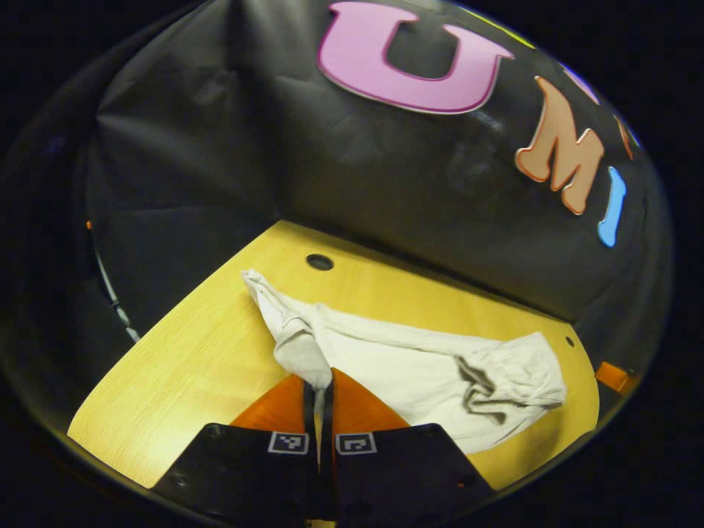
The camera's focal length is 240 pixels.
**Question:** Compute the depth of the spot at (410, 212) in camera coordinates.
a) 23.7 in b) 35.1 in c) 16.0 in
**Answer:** c

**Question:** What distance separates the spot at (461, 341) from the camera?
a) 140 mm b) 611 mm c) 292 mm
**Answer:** c

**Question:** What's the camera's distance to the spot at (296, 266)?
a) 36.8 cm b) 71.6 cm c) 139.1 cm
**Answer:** a

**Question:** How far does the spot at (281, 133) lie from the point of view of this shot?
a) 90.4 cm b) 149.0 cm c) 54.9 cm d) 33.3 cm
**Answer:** d

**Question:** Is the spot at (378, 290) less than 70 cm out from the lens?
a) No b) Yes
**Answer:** b

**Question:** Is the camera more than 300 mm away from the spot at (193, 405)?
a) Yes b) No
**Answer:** b

